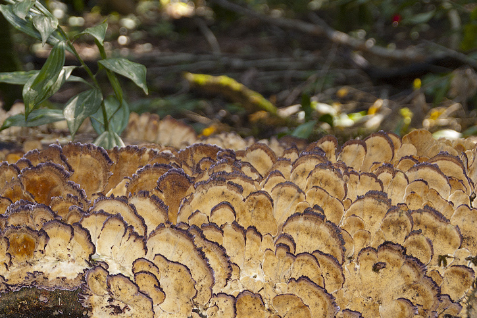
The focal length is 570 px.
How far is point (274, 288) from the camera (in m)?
0.39
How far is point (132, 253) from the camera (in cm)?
38.3
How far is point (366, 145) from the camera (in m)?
0.47
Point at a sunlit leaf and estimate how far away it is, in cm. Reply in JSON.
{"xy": [45, 79], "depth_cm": 45.9}
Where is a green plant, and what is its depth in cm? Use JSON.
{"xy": [57, 71], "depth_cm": 46.3}
